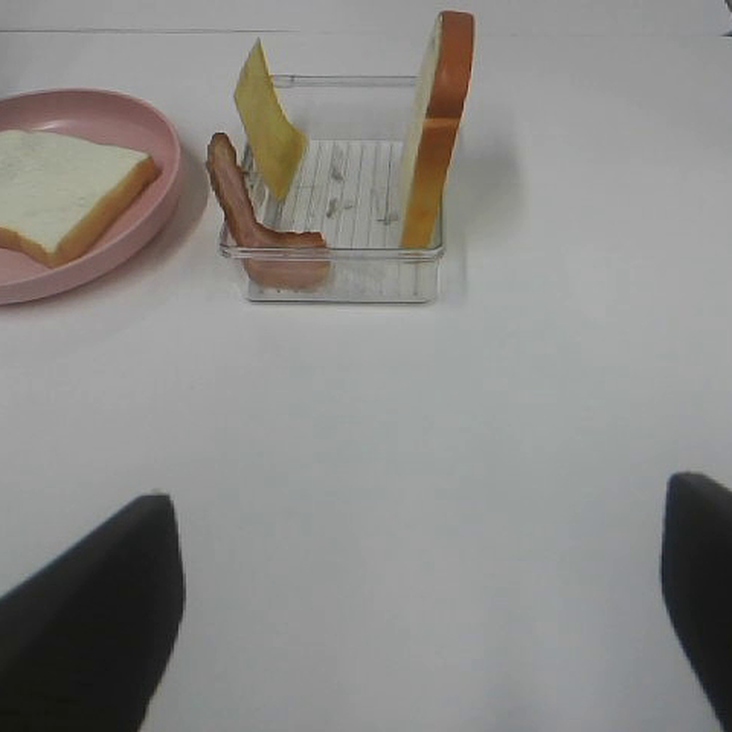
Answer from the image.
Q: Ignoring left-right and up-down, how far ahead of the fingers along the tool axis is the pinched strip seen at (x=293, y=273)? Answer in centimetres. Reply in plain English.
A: Only counting the approach direction, the pinched strip seen at (x=293, y=273) is forward of the fingertip plane by 34.5 cm.
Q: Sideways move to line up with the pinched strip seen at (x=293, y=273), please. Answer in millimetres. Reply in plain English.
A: The lateral shift required before the jaws line up with the pinched strip seen at (x=293, y=273) is 64 mm to the left.
